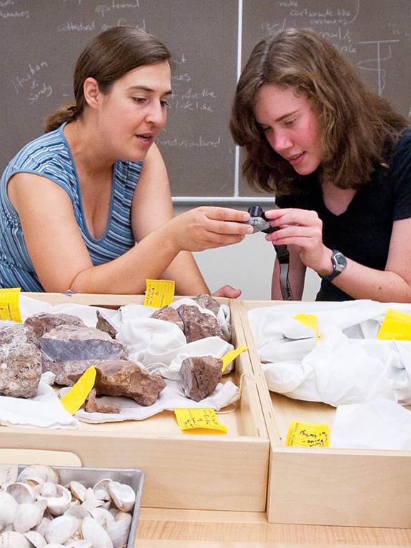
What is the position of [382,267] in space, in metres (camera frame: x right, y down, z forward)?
(0.53, -0.02, 1.56)

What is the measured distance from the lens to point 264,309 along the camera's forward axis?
1184 millimetres

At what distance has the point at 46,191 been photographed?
1.34m

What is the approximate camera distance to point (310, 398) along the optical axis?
2.86ft

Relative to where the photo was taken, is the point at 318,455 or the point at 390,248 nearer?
the point at 318,455

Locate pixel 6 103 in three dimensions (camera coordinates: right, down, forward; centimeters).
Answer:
(-93, -80, 243)

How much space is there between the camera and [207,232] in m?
1.21

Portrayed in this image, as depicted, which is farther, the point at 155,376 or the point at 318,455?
the point at 155,376

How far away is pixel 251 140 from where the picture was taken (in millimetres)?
1566

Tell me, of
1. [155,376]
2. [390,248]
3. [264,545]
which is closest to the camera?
[264,545]

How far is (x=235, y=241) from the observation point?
48.3 inches

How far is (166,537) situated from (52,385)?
0.41 m

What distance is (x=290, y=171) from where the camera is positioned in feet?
5.42

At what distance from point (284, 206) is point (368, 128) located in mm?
387

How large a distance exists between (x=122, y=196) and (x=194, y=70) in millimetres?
1087

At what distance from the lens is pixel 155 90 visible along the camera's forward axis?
1.40m

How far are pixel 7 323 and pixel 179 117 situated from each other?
1669 millimetres

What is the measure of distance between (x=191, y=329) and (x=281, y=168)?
2.63 ft

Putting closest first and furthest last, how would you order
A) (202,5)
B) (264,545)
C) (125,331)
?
(264,545)
(125,331)
(202,5)

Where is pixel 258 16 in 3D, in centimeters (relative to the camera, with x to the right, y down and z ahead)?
(24, -117, 235)

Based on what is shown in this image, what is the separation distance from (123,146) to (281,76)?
0.47 metres

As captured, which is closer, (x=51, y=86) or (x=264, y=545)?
(x=264, y=545)

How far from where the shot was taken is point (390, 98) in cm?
242
